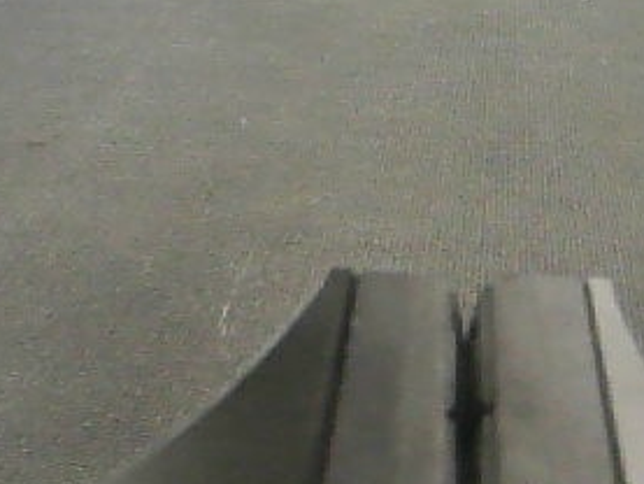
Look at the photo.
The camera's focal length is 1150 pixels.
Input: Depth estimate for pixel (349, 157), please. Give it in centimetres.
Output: About 49.7 cm.
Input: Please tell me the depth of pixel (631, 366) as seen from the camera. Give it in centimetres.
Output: About 10.1 cm.
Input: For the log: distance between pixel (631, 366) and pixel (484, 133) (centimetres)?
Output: About 42.8 cm.
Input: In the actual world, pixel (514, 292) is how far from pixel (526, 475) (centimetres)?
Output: About 2.8 cm.
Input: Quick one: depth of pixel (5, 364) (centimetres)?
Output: About 36.5 cm.
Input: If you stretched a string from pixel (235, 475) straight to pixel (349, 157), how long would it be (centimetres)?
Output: About 41.6 cm.
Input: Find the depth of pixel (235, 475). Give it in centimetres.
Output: About 8.4 cm.
